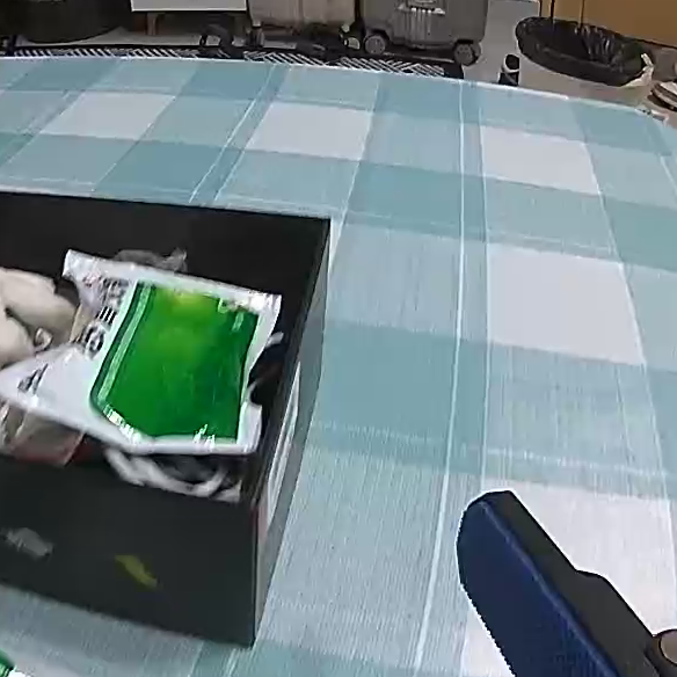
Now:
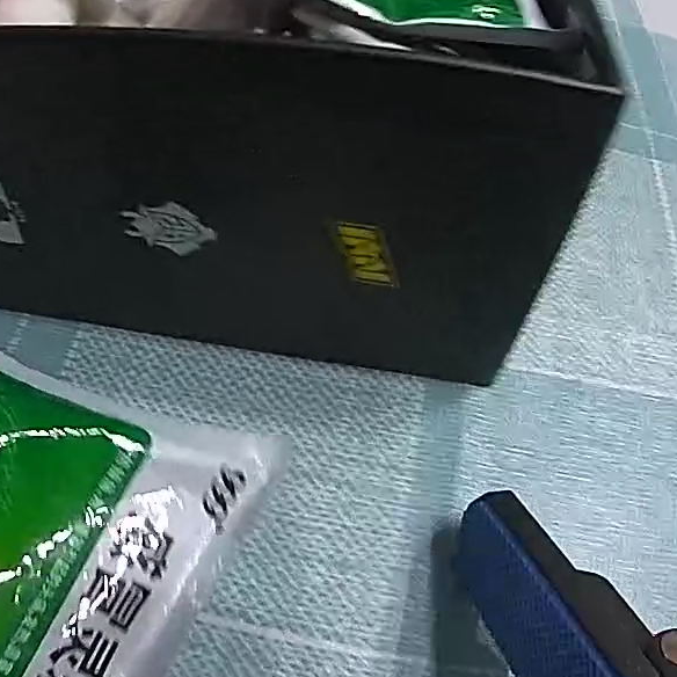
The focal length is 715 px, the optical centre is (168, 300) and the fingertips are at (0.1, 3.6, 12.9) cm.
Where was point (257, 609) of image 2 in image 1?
out of view
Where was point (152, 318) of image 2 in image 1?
[30, 586]
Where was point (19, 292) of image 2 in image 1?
out of view
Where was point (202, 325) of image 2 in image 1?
[59, 595]
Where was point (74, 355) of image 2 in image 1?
out of view
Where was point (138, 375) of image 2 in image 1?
[20, 618]
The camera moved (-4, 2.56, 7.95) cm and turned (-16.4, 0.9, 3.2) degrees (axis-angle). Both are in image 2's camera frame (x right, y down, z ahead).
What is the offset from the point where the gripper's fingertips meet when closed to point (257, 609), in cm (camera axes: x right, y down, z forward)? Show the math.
In image 1: out of view, so can't triangulate
Depth by eye ≈ 11.4 cm
Right of the camera ≈ 1.5 cm
Down from the camera ≈ 5.3 cm
Offset = (right, down, depth) - fingertips = (1.5, 5.3, 11.4) - (0.1, 3.6, 12.9) = (1.4, 1.7, -1.5) cm
Between the fingers? maybe
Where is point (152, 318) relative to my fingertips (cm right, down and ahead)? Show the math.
In image 1: (30, 586)
Lens distortion: too large to triangulate
Depth by eye ≈ 14.3 cm
Right of the camera = (x - centre x) × depth / focal length = (152 - 168) × 14.3 / 715 = -0.3 cm
Down from the camera = (y - centre y) × depth / focal length = (318 - 300) × 14.3 / 715 = 0.4 cm
Offset = (right, down, depth) - fingertips = (-0.3, 0.4, 14.3) - (0.1, 3.6, 12.9) = (-0.4, -3.2, 1.4) cm
Between the fingers? no
